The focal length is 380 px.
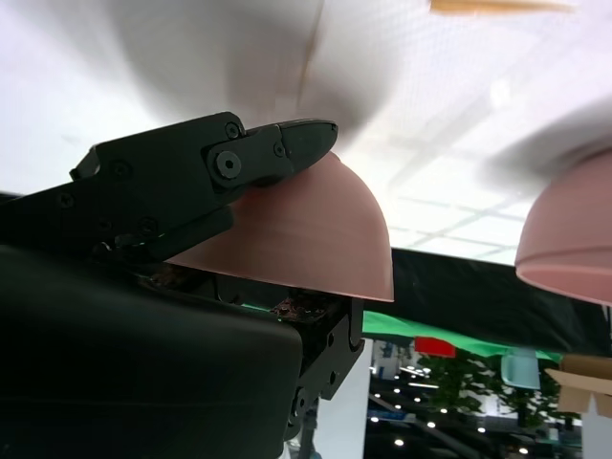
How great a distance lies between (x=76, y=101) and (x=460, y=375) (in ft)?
11.599

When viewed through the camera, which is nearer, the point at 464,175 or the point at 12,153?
the point at 464,175

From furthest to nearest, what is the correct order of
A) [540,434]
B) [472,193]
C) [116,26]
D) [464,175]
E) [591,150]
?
[540,434] > [472,193] > [464,175] > [591,150] > [116,26]

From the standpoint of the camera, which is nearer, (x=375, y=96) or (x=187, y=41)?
(x=187, y=41)

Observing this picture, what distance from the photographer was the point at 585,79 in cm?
15.9

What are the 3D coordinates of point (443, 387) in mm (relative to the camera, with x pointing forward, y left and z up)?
(3239, -1162, -1346)

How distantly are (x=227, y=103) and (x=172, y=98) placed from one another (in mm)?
30

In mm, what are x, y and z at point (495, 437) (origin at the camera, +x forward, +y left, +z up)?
(4098, -2057, -2259)

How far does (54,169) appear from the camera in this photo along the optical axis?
0.352 meters

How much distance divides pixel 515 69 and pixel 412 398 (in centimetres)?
490.3

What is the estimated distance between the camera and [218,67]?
0.582ft

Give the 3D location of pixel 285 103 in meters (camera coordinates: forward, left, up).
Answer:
(0.202, 0.012, 0.069)

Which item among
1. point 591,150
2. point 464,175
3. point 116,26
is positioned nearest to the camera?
point 116,26

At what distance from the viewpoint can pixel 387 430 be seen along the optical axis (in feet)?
14.552

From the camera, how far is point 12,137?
0.932 ft

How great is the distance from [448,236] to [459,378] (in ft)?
10.534

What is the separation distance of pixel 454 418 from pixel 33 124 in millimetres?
4951

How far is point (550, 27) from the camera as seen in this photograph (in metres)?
0.134

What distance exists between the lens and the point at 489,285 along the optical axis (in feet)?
2.816

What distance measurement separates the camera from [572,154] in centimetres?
22.4

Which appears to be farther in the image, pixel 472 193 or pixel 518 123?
pixel 472 193

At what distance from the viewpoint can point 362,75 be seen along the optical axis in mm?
172

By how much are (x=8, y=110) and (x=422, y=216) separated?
34.4cm
